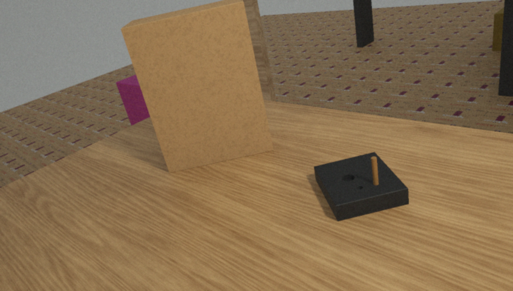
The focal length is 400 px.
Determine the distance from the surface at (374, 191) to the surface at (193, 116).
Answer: 21.6 cm
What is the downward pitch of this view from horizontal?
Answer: 25 degrees
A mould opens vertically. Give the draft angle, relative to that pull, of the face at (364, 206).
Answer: 0 degrees
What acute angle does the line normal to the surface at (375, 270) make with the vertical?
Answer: 0 degrees
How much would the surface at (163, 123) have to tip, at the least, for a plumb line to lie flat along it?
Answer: 0 degrees
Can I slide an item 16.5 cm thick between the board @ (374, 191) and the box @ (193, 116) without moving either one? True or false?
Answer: False
